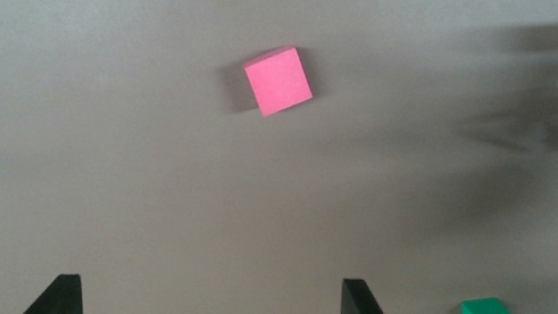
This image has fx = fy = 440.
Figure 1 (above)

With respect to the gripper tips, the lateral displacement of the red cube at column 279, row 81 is 5.3 centimetres right.
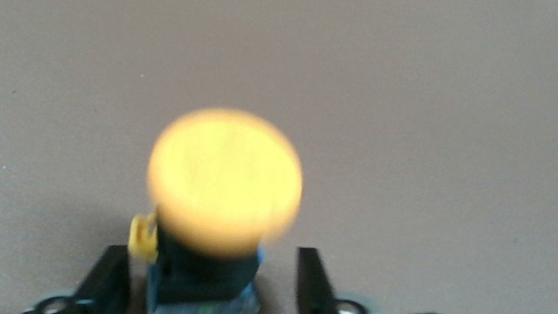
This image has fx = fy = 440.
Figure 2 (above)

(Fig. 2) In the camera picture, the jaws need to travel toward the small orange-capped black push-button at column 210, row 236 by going up.
